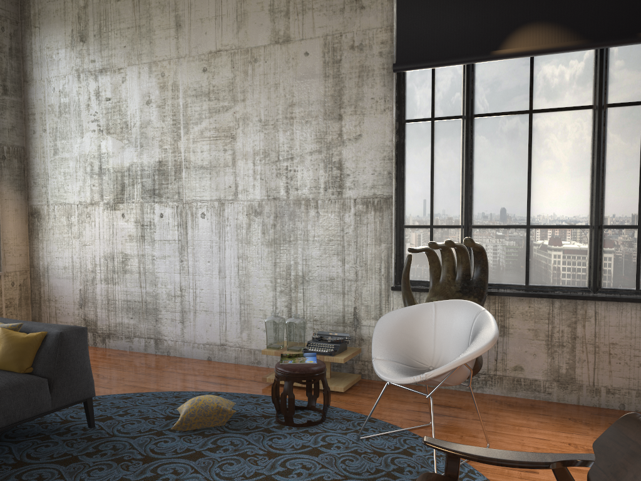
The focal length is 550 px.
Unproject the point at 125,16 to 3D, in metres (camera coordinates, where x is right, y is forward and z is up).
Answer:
(-2.35, 6.70, 2.92)

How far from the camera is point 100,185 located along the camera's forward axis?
7028 millimetres

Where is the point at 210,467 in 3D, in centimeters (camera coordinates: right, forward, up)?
(-73, 366, -138)

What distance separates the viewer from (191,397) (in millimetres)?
5128

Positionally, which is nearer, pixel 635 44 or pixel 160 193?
pixel 635 44

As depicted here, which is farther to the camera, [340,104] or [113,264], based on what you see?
[113,264]

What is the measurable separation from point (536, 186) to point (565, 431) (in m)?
2.12

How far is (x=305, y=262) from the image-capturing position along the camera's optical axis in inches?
233

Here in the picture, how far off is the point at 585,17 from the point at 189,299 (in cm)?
492

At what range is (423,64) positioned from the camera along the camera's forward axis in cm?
515

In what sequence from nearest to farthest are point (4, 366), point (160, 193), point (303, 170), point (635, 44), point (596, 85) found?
point (4, 366) → point (635, 44) → point (596, 85) → point (303, 170) → point (160, 193)

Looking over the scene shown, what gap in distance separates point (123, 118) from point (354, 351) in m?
4.06

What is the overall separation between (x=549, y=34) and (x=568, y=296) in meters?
2.27

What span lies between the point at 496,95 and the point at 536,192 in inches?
38.2

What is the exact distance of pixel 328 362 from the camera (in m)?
5.45

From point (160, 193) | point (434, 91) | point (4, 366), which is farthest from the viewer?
point (160, 193)

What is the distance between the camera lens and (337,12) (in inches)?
220

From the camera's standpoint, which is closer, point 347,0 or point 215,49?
point 347,0

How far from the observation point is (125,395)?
519 cm

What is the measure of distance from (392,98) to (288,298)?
2.34m

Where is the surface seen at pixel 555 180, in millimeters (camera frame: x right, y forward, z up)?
(2104, 4965, 701)

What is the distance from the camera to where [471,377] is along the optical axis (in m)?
3.83

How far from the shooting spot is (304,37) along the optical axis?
5.76 m
